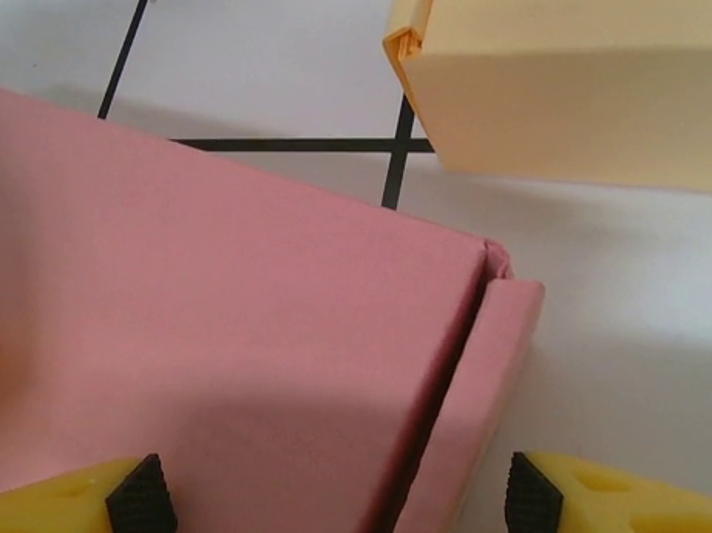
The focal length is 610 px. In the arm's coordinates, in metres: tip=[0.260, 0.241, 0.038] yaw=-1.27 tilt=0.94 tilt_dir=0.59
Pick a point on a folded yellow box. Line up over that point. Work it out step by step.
Folded yellow box: at (615, 25)
Spot straight below the gripper: (334, 488)
Gap right in the image ~ 0.052 m
Gap up in the image ~ 0.062 m
Image right, in the arm's axes = (cos(yaw), sin(yaw)) = (cos(-1.27), sin(-1.27)) = (0.296, -0.955)
Image up, in the arm's axes = (-sin(yaw), cos(yaw)) = (0.955, 0.296)
Move = gap right * image right + gap up * image up = 0.052 * (0.296, -0.955) + 0.062 * (0.955, 0.296) = (0.075, -0.031) m
Target = tip + move = (0.260, 0.241) + (0.075, -0.031) = (0.335, 0.210) m
Length of the move = sqrt(0.075**2 + (-0.031)**2) = 0.081 m
Lined up before moving (within 0.02 m)? 0.081 >= 0.02, so no
